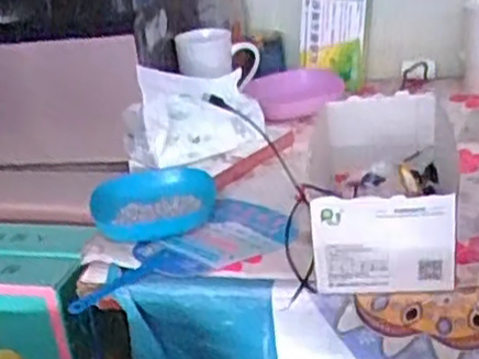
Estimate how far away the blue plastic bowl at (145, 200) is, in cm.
87.9
